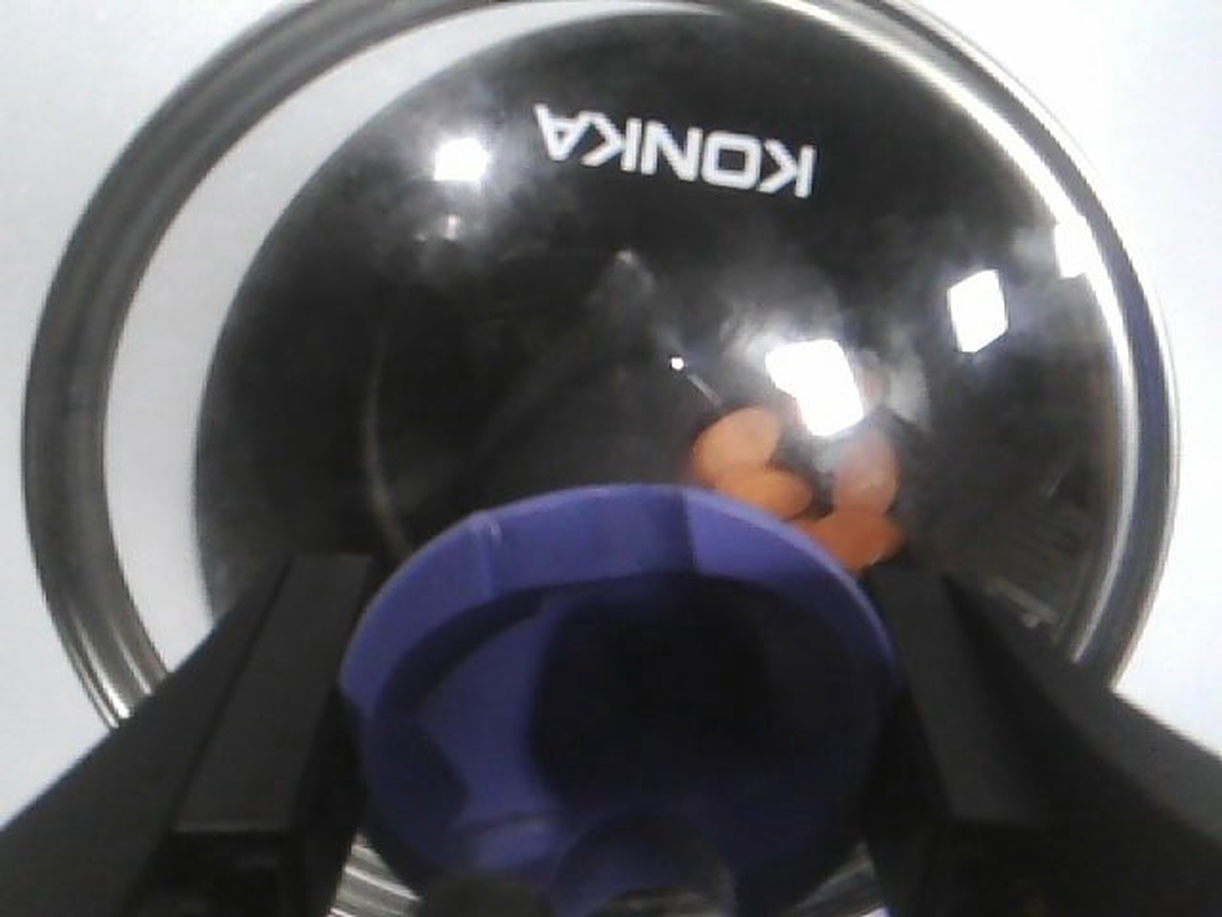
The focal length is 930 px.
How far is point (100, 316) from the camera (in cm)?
15.0
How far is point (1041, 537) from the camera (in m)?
0.17
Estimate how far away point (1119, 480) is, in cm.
16.5
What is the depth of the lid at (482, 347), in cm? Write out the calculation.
Real span ≈ 18.4 cm
Edges: (31, 368), (1149, 317)
Span in pixels = sqrt((1149 - 31)^2 + (368 - 317)^2) = 1119 px
Distance = focal length * real span / span in pixels = 930 * 18.4 / 1119 = 15.3 cm
